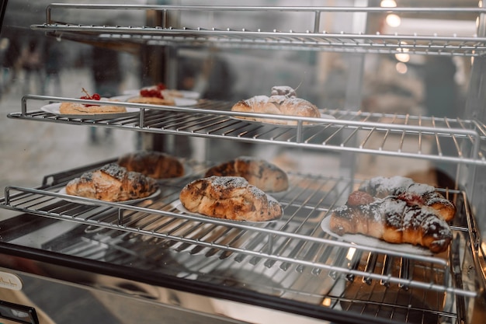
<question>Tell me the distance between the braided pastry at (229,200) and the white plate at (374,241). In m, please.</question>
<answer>Around 0.221 meters.</answer>
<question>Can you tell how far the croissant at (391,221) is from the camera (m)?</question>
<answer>I'd say 0.916 meters.</answer>
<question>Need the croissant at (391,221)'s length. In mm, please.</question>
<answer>It comes to about 149 millimeters.</answer>
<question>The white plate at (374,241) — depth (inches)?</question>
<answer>Close to 36.2 inches.</answer>
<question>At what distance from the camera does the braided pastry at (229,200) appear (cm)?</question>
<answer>Its depth is about 103.6 centimeters.</answer>
